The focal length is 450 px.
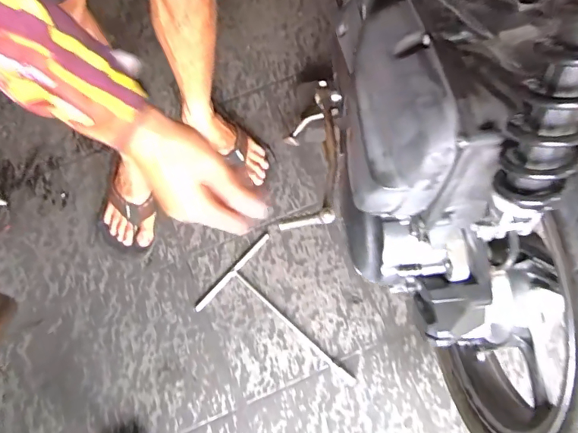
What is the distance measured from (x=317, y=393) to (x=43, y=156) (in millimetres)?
715

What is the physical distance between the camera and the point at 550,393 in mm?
504

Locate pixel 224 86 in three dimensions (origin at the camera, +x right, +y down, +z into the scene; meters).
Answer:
(-0.141, -0.282, 0.991)

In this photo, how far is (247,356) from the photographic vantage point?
2.671ft

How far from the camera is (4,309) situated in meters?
0.63

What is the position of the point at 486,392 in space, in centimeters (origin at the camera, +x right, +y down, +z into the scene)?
(28.4, 25.3, 63.8)

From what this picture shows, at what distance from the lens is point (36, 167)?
928 millimetres

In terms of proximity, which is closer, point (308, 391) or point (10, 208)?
point (308, 391)

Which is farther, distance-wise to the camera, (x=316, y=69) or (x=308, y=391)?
(x=316, y=69)

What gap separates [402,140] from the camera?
396 millimetres

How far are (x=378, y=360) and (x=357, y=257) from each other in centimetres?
32.8

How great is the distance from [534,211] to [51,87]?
0.38 meters

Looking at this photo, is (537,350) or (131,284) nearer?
(537,350)

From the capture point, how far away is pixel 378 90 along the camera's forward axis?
43.9 cm

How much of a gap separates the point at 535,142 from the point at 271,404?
64.2cm

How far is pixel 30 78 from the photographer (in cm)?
31.7

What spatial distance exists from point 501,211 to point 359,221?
0.20 metres

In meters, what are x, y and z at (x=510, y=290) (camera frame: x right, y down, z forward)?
(0.260, 0.088, 0.526)

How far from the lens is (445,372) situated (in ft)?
2.38

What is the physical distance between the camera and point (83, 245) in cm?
87.4

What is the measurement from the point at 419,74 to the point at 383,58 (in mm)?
60

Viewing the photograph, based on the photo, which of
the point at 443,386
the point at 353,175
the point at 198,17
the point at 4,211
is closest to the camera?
the point at 353,175

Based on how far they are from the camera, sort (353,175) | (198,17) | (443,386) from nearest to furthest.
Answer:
(353,175) → (198,17) → (443,386)
